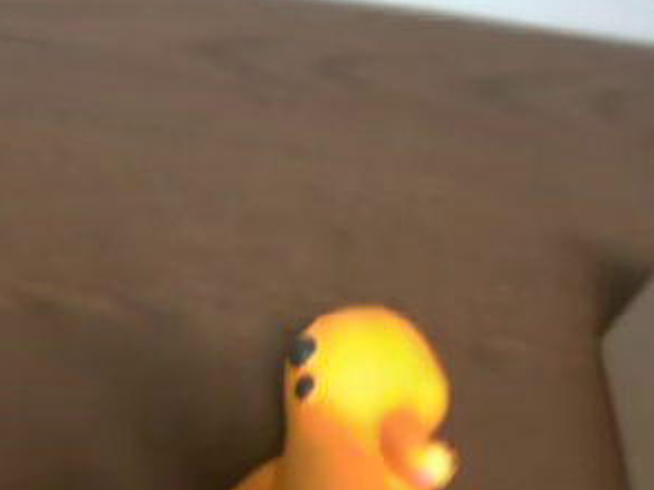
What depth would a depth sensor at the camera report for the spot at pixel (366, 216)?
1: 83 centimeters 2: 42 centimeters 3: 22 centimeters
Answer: 2: 42 centimeters
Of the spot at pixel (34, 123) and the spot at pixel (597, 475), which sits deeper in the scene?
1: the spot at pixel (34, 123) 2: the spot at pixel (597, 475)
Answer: 1: the spot at pixel (34, 123)
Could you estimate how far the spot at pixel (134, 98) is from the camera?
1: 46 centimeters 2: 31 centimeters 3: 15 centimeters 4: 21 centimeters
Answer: 1: 46 centimeters
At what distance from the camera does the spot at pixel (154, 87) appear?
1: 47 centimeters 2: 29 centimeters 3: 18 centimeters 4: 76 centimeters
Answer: 1: 47 centimeters
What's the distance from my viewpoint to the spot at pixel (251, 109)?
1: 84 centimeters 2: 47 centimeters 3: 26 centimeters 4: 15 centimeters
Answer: 2: 47 centimeters
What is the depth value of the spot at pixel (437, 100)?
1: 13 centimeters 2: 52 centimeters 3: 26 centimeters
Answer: 2: 52 centimeters
